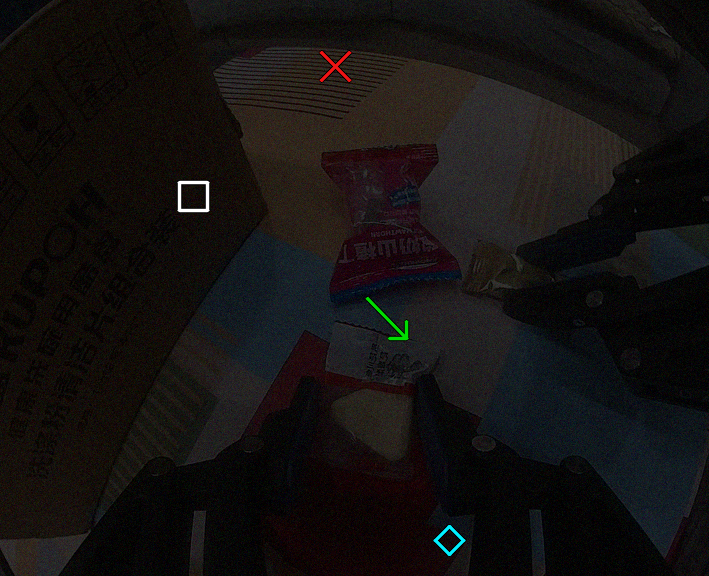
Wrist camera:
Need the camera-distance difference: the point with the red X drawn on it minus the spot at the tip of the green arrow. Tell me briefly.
It's 12.2 cm deeper.
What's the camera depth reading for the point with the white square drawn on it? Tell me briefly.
Close to 11.6 cm.
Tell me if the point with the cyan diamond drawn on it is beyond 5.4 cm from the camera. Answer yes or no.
yes
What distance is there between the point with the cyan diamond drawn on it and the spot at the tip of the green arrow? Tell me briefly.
That's roughly 9.1 cm.
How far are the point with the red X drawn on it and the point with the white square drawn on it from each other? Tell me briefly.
23.2 cm
